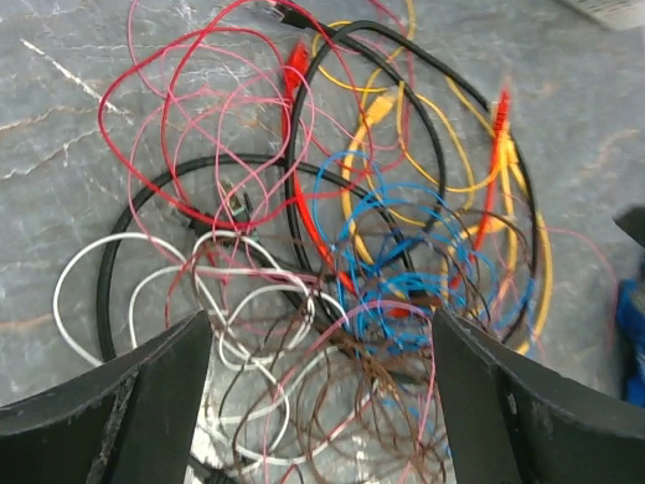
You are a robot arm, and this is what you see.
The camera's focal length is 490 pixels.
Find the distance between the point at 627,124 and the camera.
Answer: 609 mm
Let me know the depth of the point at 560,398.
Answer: 79 mm
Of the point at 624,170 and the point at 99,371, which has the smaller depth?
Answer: the point at 99,371
